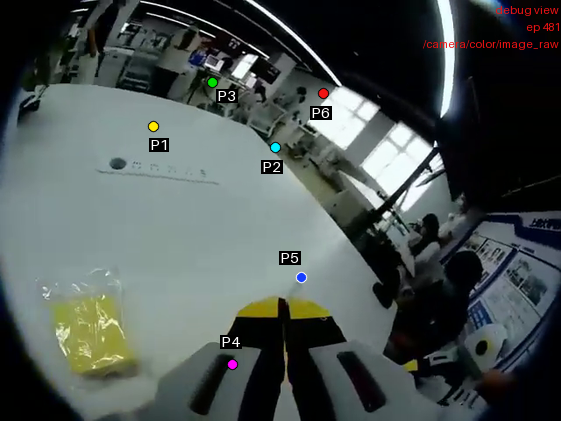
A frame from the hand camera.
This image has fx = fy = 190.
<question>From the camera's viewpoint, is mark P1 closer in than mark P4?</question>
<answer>no</answer>
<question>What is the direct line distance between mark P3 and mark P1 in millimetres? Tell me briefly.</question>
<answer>The distance separating mark P3 and mark P1 is roughly 4782 millimetres.</answer>
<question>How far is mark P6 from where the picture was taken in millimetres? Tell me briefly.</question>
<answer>In this image, the depth of mark P6 is roughly 4924 millimetres.</answer>
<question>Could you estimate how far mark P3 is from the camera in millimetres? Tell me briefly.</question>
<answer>The distance between the lens and mark P3 is 3759 millimetres.</answer>
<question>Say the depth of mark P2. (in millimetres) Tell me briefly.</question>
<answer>From the viewpoint of this photo, mark P2 is 4157 millimetres away.</answer>
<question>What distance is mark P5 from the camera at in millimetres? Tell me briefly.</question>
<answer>Looking through the camera, mark P5 is about 373 millimetres away.</answer>
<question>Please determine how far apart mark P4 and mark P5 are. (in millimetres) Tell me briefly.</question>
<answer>Measured in 3D, the distance from mark P4 to mark P5 is 344 millimetres.</answer>
